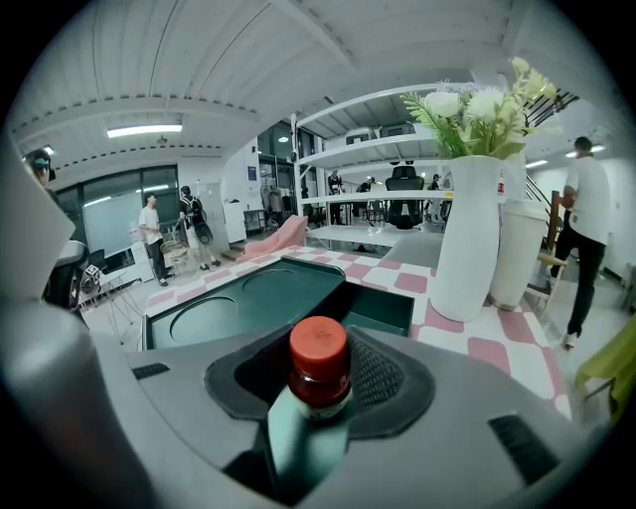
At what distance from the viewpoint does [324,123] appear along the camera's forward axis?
4.343 feet

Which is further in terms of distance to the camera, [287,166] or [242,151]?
[287,166]

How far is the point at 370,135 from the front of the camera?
114.2 cm

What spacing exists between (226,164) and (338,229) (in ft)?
13.558

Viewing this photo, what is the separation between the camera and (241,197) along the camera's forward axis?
4.147 meters

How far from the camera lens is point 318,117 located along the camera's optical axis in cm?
117.6

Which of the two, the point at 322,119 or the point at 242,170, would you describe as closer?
the point at 322,119

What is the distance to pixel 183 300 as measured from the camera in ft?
0.944

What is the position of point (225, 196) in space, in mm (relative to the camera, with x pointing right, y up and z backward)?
(-2649, 1635, -3622)

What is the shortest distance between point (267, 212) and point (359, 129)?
4.323 metres

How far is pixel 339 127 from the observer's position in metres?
1.425

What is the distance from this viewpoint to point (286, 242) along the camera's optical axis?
1.266m

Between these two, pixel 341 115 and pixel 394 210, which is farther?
pixel 394 210

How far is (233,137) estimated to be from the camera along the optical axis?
2815 mm

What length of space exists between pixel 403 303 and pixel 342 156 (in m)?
1.549

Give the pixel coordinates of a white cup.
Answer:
(519, 254)

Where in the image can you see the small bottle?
(318,366)

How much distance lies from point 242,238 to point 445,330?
14.604 feet

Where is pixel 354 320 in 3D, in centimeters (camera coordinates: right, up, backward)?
(5.1, -9.9, -21.3)
